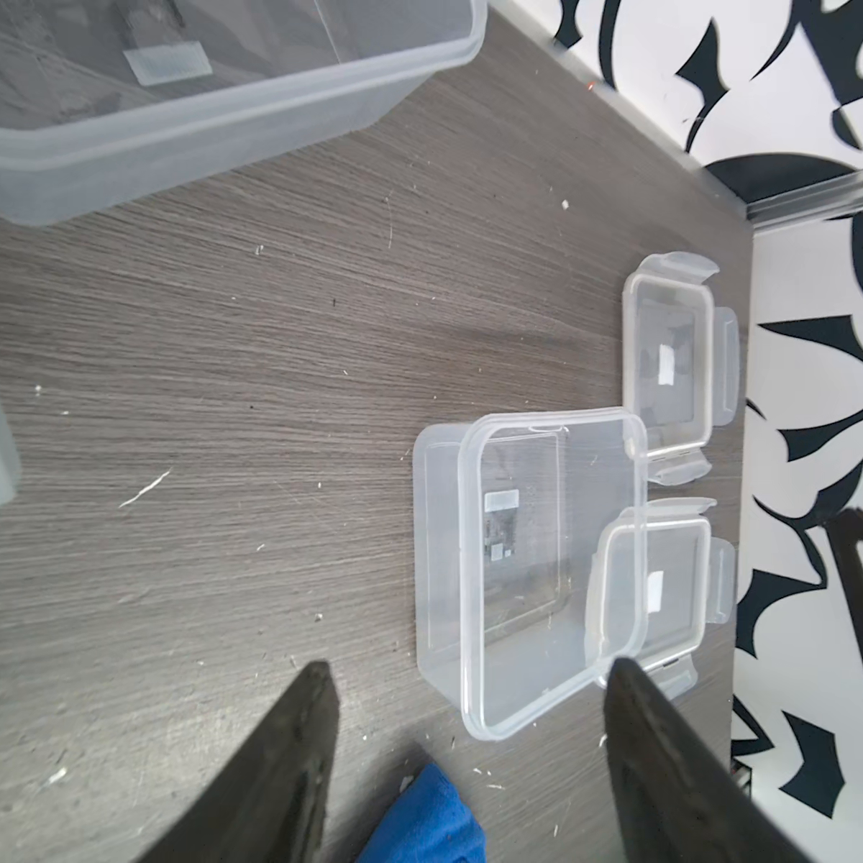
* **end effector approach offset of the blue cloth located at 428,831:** 0.088 m.
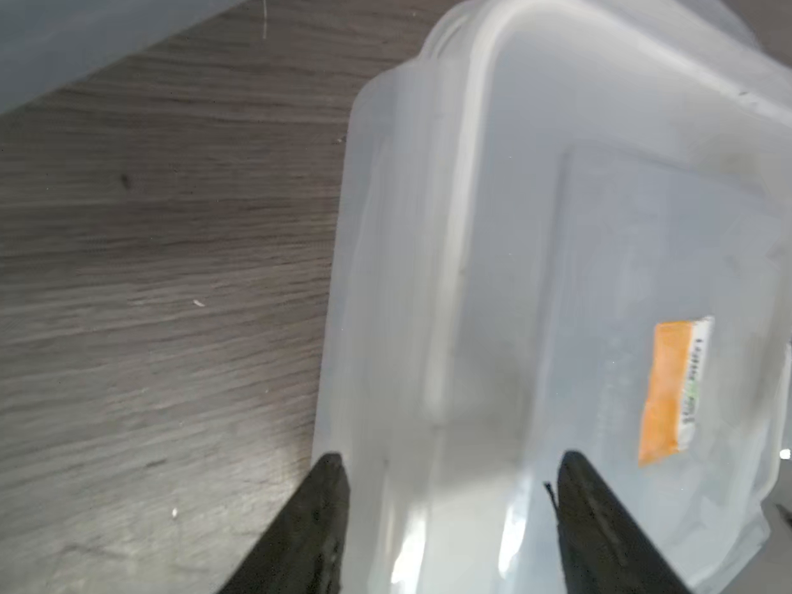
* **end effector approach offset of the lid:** 0.053 m.
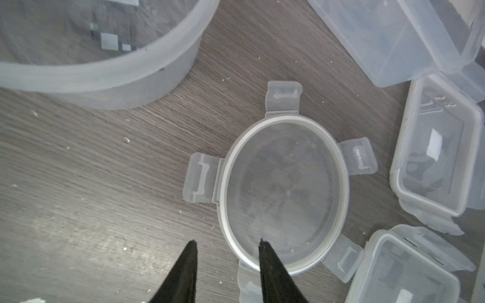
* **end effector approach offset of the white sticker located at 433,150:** 0.154 m.
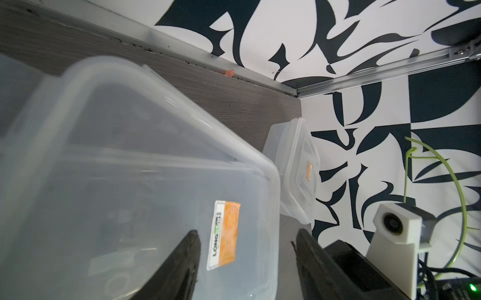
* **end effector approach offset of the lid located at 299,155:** 0.236 m.
